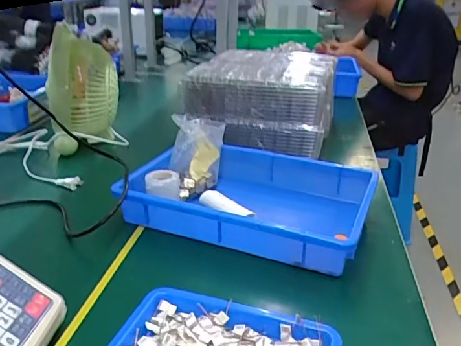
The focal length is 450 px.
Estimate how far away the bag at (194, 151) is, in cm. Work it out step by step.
Endpoints: (197, 118), (186, 200)
True size ≈ 14.4 cm
Size in pixels = √((197 - 186)² + (200 - 118)²) = 83 px
Depth = focal length × true size / size in pixels = 450 × 14.4 / 83 = 78.1 cm
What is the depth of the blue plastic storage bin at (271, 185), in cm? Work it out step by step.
Endpoints: (131, 173), (362, 232)
True size ≈ 38.4 cm
Size in pixels = √((362 - 131)² + (232 - 173)²) = 238 px
Depth = focal length × true size / size in pixels = 450 × 38.4 / 238 = 72.6 cm
